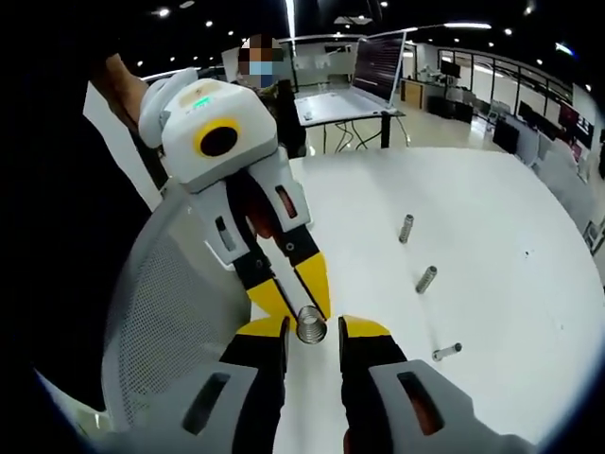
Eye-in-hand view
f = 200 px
**Question:** quick q: the spot at (x=439, y=288) under 20 in from the cam?
1: Yes
2: No
**Answer:** 1

**Question:** How far from the camera would you say the spot at (x=356, y=210) is?
1: 6 in
2: 16 in
3: 10 in
4: 25 in
**Answer:** 2

**Question:** What distance is the spot at (x=418, y=136) from the camera at?
1: 295 in
2: 169 in
3: 97 in
4: 55 in
**Answer:** 3

**Question:** Which has the larger distance to the camera, the spot at (x=381, y=200) or the spot at (x=453, y=248)?
1: the spot at (x=381, y=200)
2: the spot at (x=453, y=248)
**Answer:** 1

**Question:** distance camera the spot at (x=475, y=159)
1: 34 in
2: 12 in
3: 21 in
**Answer:** 3

**Question:** Distance of the spot at (x=475, y=159) relative to the spot at (x=439, y=288)?
1: 24 in
2: 13 in
3: 4 in
4: 7 in
**Answer:** 1

